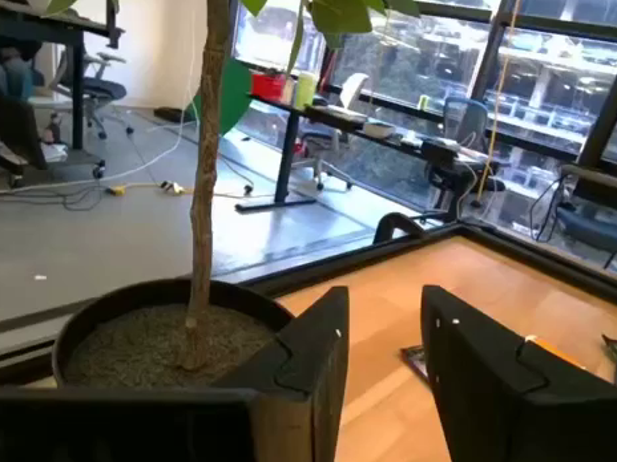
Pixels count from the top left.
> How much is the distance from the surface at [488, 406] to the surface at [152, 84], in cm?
Looks like 576.6cm.
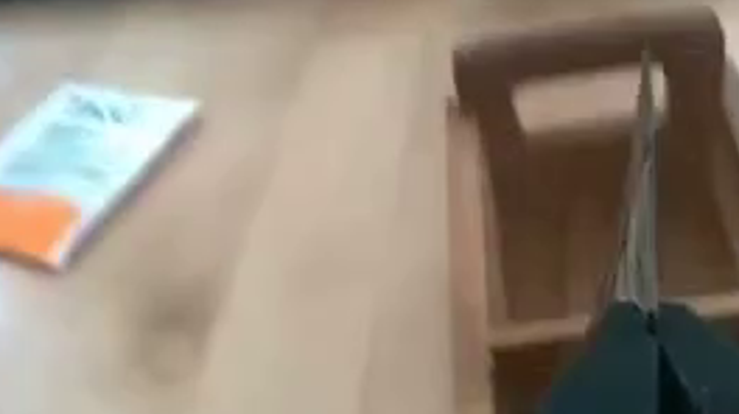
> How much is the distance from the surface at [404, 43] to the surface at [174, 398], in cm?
Looks like 16.8cm.
